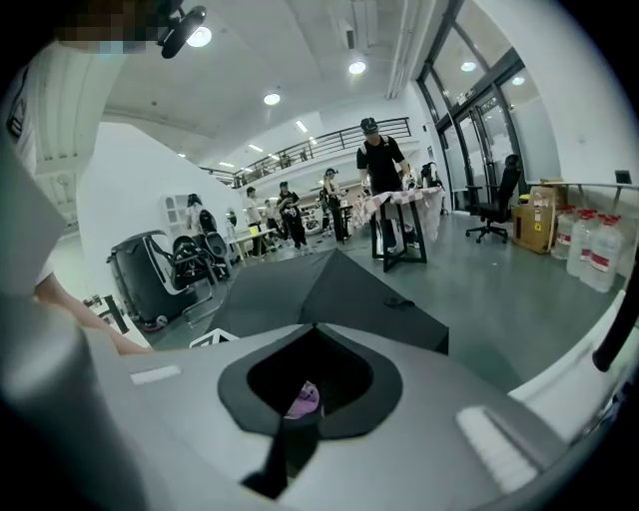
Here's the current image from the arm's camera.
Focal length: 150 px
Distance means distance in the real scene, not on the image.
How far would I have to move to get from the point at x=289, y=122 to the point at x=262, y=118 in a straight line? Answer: Roughly 46.2 in.
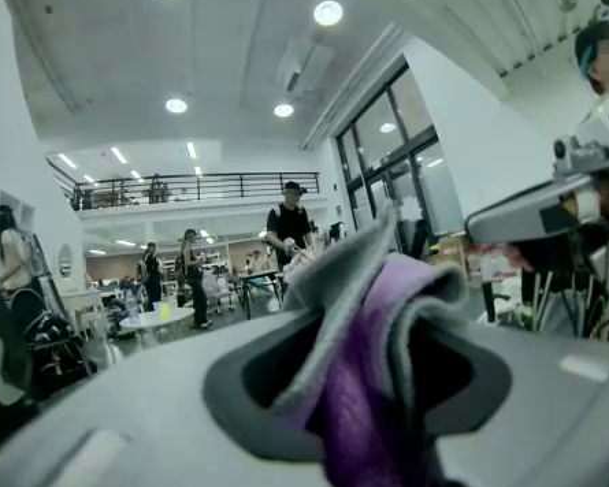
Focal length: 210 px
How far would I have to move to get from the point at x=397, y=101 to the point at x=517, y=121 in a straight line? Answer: Roughly 109.9 in.
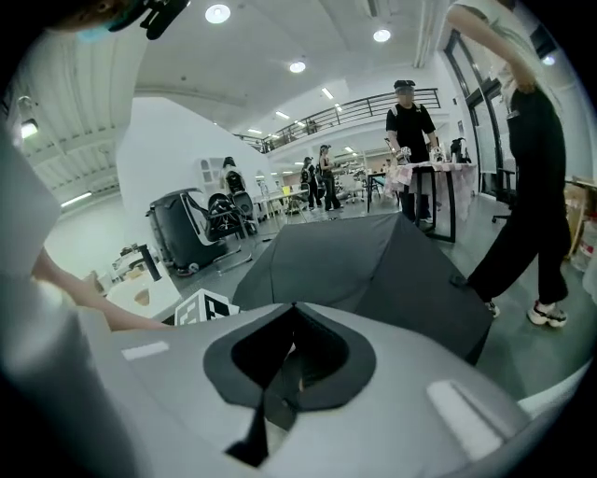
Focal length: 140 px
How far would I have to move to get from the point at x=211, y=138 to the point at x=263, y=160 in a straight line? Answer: Roughly 77.7 in.
